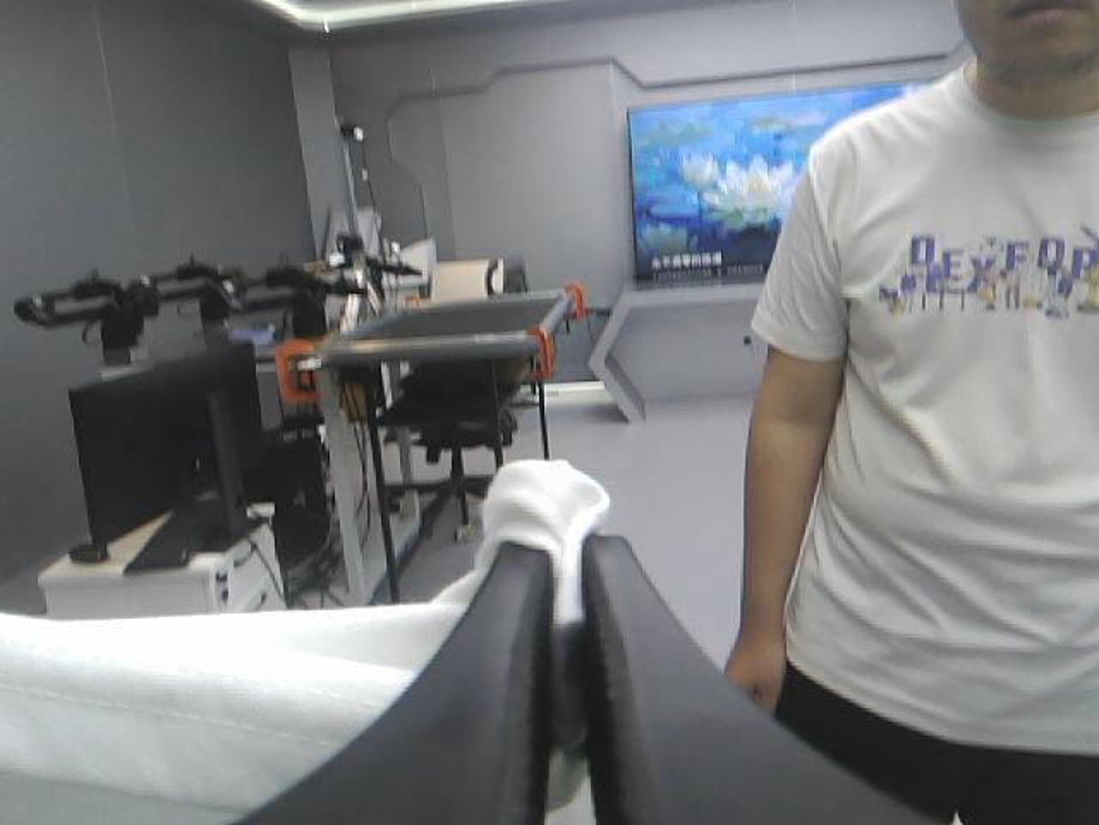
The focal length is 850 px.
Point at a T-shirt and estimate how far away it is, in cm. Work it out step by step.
Position in the image: (945, 605)
Edge pixels: (926, 88), (926, 731)
Span in pixels = 731 − 88 = 643 px
Real span ≈ 58.9 cm
Distance from the camera = focal length × real span / span in pixels = 850 × 58.9 / 643 = 77.9 cm
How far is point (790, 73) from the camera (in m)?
5.025
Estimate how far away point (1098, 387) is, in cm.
68.4
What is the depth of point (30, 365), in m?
3.239
